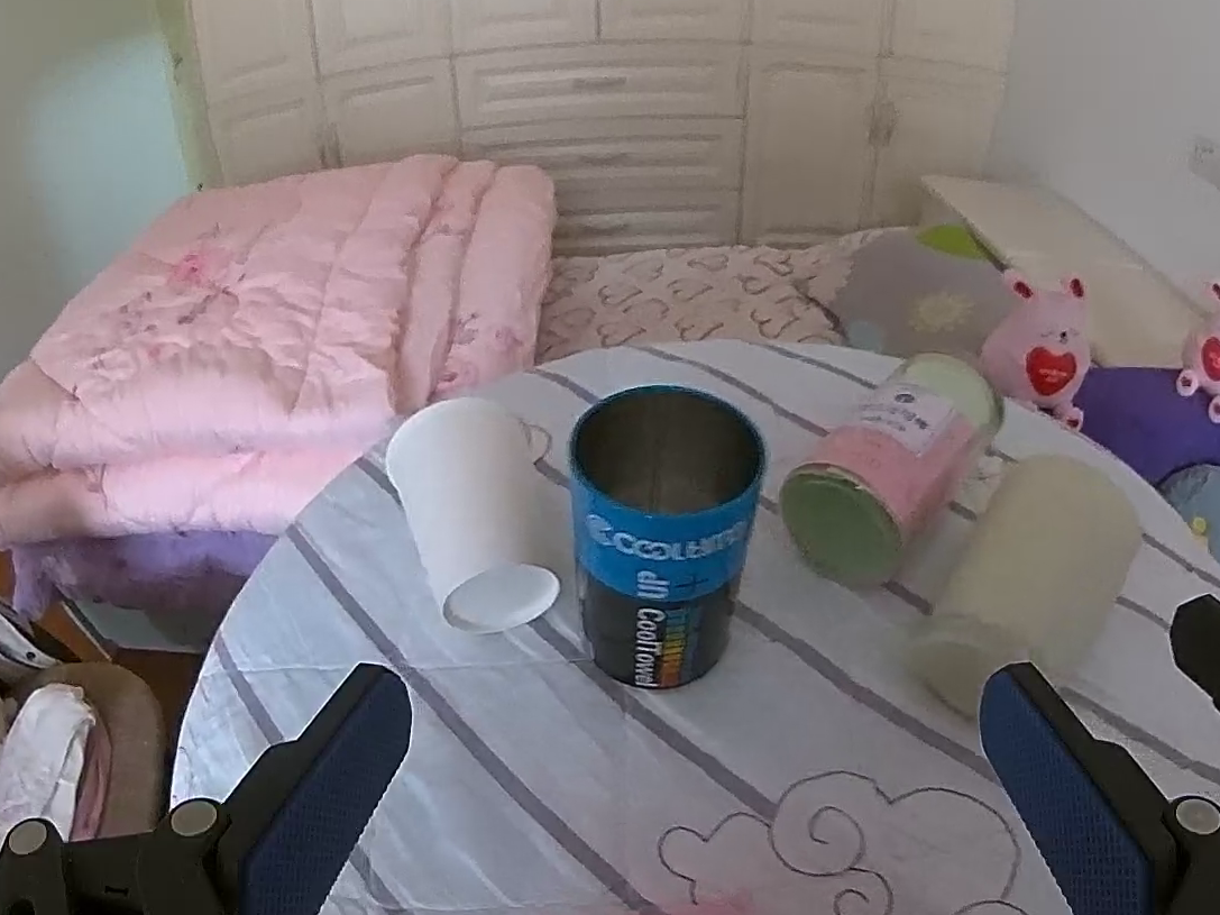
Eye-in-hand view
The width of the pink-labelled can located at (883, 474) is 6.0 centimeters.
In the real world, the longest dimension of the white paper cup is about 10.5 centimeters.
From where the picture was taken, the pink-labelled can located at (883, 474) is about 28.4 centimeters away.
